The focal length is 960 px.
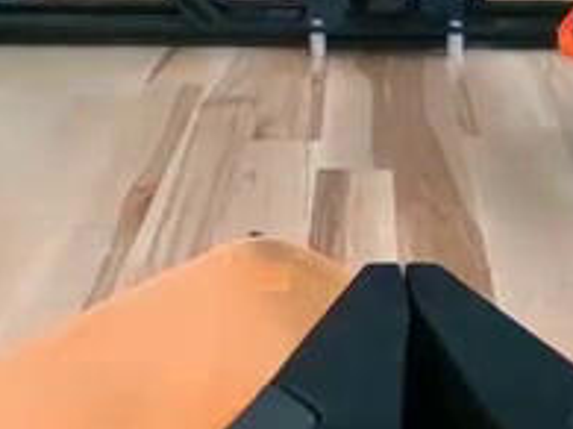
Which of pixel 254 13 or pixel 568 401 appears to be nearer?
pixel 568 401

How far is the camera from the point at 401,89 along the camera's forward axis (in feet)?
2.144

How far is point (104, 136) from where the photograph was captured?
23.45 inches

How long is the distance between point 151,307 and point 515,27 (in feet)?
1.630

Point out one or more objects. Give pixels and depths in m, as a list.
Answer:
- orange bin (69, 404): 0.323 m

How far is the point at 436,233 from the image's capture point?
48.2cm

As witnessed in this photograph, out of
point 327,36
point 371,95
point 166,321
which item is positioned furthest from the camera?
point 327,36

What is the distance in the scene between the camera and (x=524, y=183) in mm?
529

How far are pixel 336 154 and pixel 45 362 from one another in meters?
0.288

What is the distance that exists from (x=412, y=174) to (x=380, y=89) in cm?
13.2

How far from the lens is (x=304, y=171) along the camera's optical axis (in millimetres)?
545

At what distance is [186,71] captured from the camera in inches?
27.36

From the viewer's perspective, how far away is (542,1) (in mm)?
771

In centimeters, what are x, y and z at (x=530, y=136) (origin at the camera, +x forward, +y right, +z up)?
(58.6, 15.2, 4.9)

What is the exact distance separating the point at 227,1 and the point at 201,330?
47.2 cm

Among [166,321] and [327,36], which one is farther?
[327,36]

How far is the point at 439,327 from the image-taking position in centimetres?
8.7

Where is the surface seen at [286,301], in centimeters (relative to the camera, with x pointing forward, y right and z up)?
(34.2, 0.0, -3.0)
